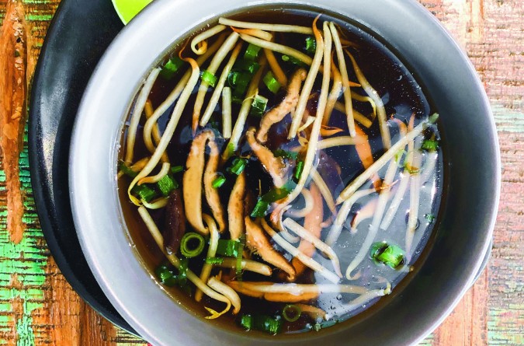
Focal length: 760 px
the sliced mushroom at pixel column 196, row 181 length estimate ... 3.8 cm
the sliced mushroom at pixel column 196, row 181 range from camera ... 30.3 cm
